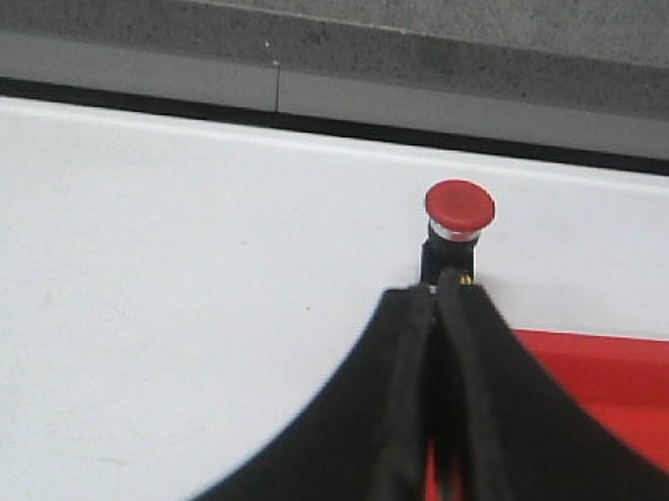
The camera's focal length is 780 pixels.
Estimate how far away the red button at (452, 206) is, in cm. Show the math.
Actual span ≈ 3.7 cm
Edges: (426, 206), (493, 206)
Span in the image = 493 - 426 = 67 px
Distance = focal length · actual span / span in the image = 780 · 3.7 / 67 = 43.1 cm
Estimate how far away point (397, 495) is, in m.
0.069
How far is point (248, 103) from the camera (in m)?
0.568
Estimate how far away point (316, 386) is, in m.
0.406
